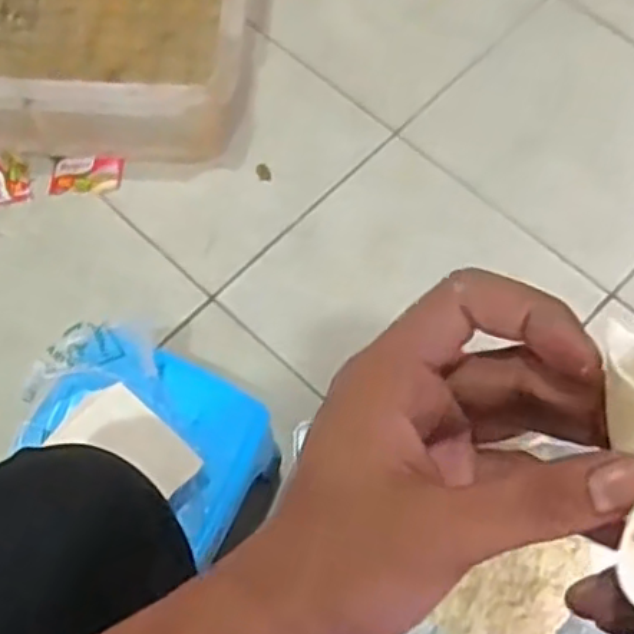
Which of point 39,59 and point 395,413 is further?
point 39,59

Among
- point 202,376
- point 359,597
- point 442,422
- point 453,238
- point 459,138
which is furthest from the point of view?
point 459,138

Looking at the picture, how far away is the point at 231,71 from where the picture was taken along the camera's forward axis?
0.862 meters

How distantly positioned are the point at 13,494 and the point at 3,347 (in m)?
0.484

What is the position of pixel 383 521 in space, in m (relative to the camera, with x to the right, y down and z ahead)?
(0.019, 0.060, 0.238)

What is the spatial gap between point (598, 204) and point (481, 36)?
0.263 meters

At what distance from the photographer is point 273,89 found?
101.7cm

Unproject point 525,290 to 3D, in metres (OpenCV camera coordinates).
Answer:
(0.061, -0.007, 0.251)

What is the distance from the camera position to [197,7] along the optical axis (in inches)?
42.34

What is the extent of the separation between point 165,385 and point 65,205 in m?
0.347

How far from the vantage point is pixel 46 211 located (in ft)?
2.988

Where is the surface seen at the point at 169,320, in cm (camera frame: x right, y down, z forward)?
(-15.8, 0.4, 85.6)

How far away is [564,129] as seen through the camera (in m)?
0.999

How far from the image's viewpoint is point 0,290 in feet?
2.837

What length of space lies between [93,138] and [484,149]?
0.452 metres

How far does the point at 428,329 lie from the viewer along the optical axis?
0.254 meters

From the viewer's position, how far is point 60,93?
841mm

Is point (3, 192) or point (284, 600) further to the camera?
point (3, 192)

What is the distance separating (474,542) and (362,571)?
0.108ft

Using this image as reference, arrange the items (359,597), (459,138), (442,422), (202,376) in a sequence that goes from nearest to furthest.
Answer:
(359,597), (442,422), (202,376), (459,138)

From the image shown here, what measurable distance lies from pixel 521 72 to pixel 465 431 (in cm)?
84.3

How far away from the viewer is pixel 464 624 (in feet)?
2.415

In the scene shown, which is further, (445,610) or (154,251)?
(154,251)
